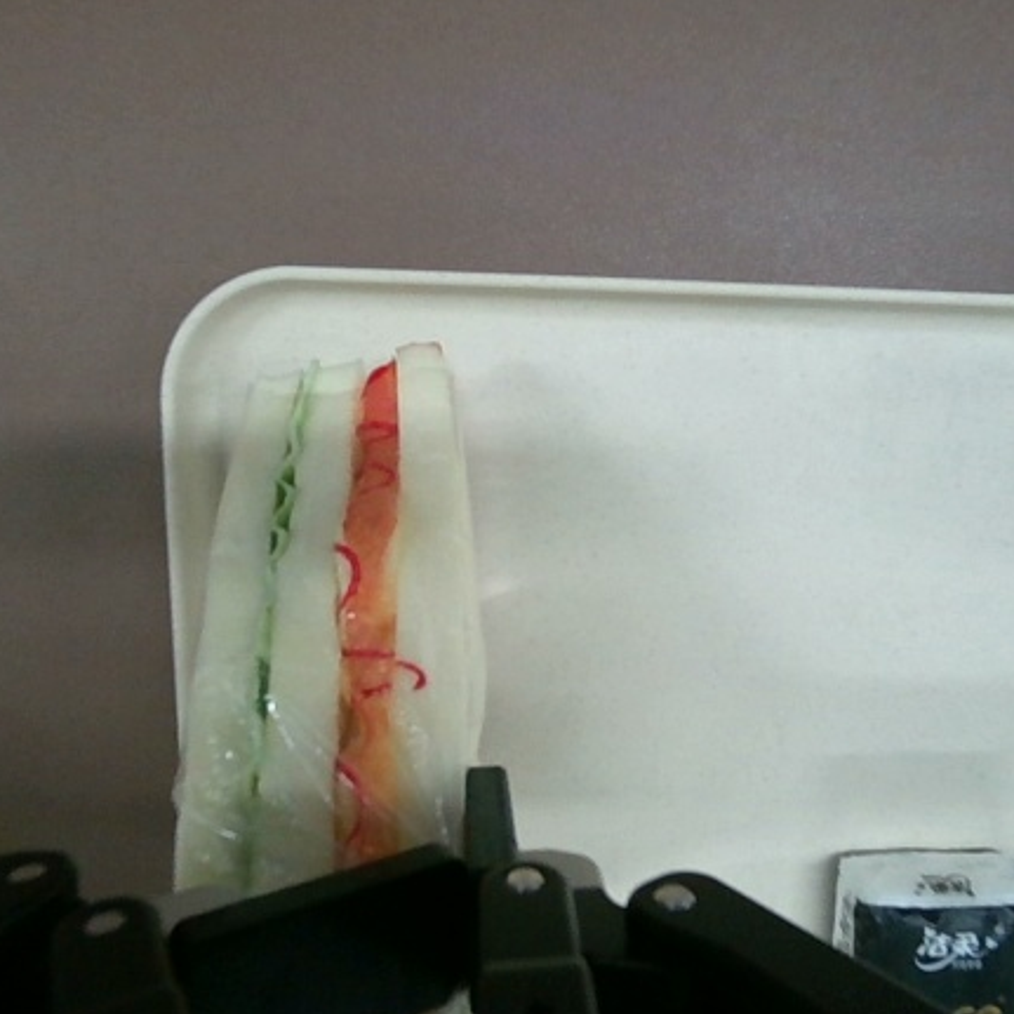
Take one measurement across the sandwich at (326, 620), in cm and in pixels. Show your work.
Actual size ≈ 5.1 cm
Opposite edges: (205, 605), (480, 639)
Apparent size = √((480 − 205)² + (639 − 605)²) = 277 px
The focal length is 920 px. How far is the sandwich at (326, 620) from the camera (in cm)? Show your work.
Depth = focal length × actual size / apparent size = 920 × 5.1 / 277 = 16.9 cm
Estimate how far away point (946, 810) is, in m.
0.269
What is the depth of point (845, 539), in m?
0.255
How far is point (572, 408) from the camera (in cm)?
24.7
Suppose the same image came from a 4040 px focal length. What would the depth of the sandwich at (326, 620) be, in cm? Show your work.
Depth = focal length × actual size / apparent size = 4040 × 5.1 / 277 = 74.4 cm
